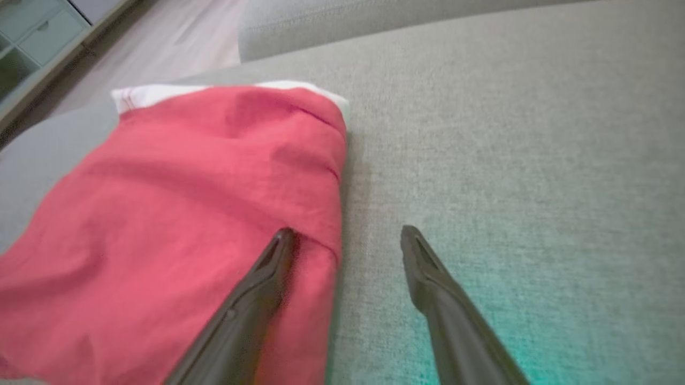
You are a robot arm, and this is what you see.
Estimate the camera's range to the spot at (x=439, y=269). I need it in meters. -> About 0.082 meters.
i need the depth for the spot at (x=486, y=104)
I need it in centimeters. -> About 13.8 centimeters.
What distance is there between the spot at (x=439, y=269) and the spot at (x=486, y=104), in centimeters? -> About 10.5 centimeters.
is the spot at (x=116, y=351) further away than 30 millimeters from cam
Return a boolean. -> True
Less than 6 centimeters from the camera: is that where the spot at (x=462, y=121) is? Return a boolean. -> False
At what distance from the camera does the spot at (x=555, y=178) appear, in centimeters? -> About 10.8 centimeters.
